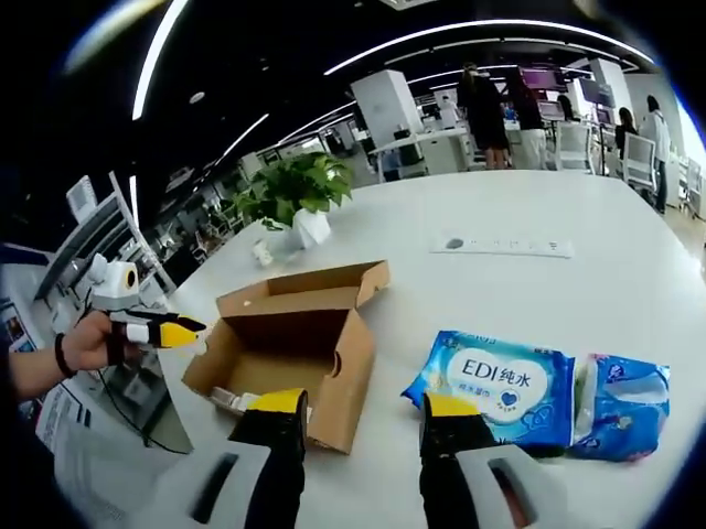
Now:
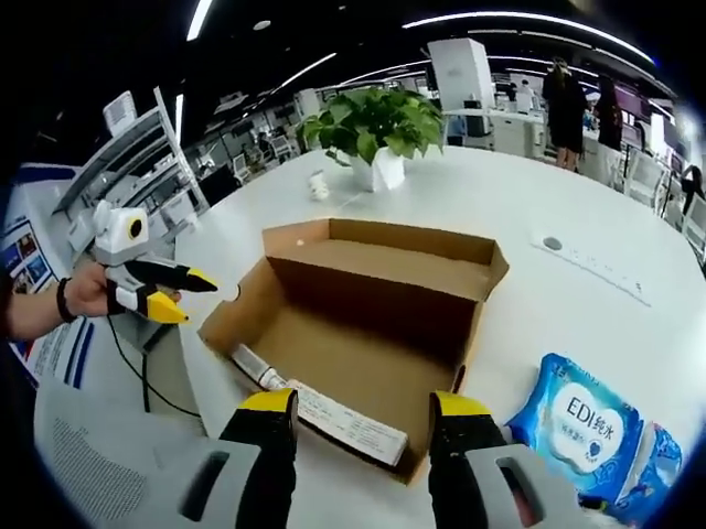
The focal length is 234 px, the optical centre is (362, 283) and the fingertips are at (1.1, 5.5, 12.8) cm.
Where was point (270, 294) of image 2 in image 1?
[230, 345]
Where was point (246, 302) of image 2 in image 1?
[213, 354]
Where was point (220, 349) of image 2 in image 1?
[201, 391]
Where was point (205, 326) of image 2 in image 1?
[187, 375]
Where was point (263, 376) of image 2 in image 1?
[232, 402]
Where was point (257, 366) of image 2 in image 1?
[228, 396]
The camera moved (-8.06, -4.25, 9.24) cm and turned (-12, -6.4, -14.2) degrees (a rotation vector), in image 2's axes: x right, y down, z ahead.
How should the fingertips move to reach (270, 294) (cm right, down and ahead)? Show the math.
Same point in image 1: (230, 345)
Lens distortion: too large to triangulate
Estimated depth ≈ 33.6 cm
Right of the camera ≈ -13.9 cm
Down from the camera ≈ 1.7 cm
From the fingertips = (right, down, depth) − fingertips = (-13.9, 1.7, 33.6) − (1.1, 5.5, 12.8) = (-15.0, -3.8, 20.8) cm
If I closed now, would that point be between the fingertips? no
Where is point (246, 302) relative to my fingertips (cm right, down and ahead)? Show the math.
Same point in image 1: (213, 354)
Lens distortion: too large to triangulate
Estimated depth ≈ 30.2 cm
Right of the camera ≈ -16.4 cm
Down from the camera ≈ 2.6 cm
From the fingertips = (right, down, depth) − fingertips = (-16.4, 2.6, 30.2) − (1.1, 5.5, 12.8) = (-17.5, -2.9, 17.4) cm
If I closed now, would that point be between the fingertips? no
